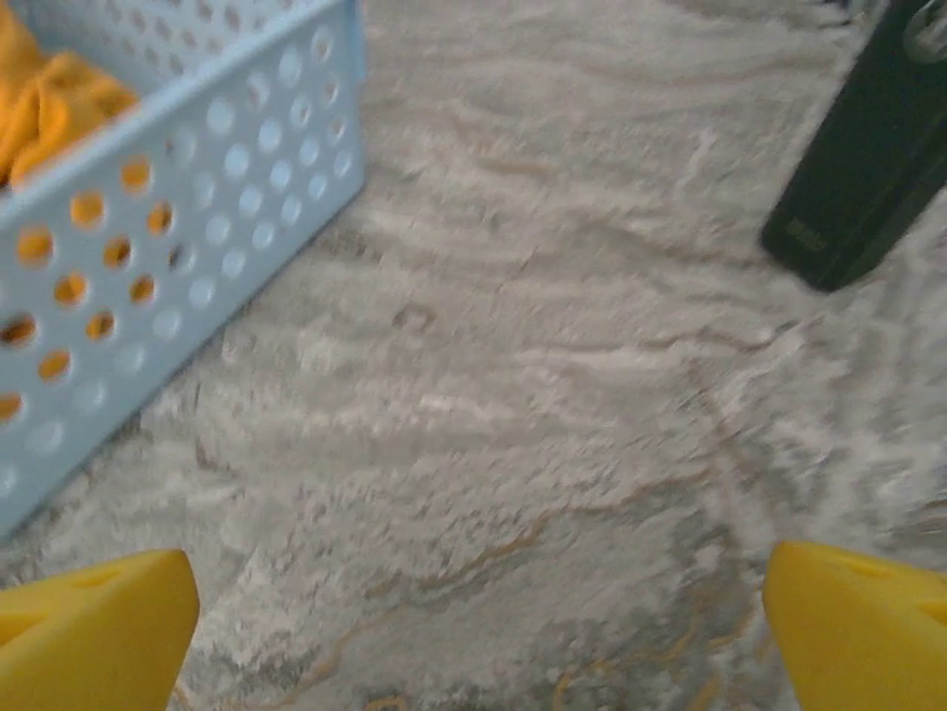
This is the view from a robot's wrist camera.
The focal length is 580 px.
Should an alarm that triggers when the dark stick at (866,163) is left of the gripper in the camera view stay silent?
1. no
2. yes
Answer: 2
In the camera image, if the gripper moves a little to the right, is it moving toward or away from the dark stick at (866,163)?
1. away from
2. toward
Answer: 2
